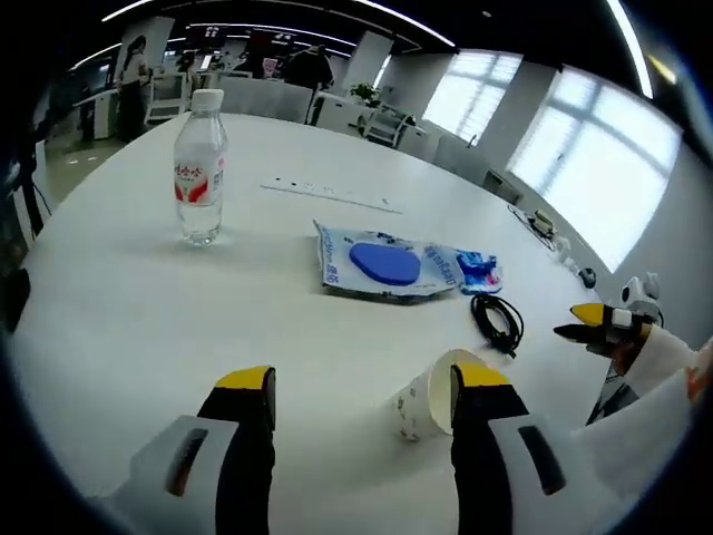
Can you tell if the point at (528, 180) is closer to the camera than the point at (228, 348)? nope
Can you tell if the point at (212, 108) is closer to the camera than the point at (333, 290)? yep
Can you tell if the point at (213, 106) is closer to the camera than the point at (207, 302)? yep
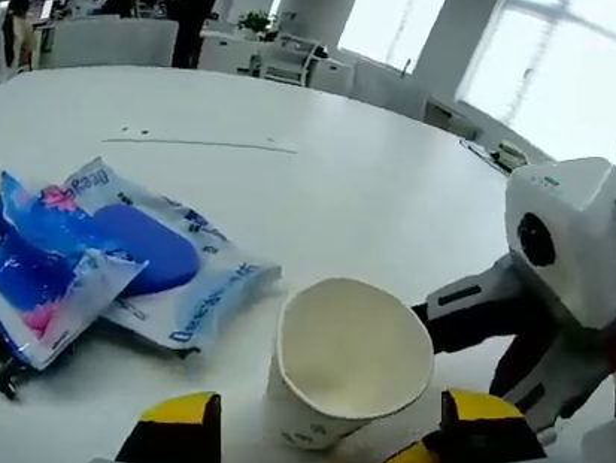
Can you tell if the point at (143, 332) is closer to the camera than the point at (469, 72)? yep
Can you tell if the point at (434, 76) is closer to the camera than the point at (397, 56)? yep
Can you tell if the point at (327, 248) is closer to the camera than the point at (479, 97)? yep
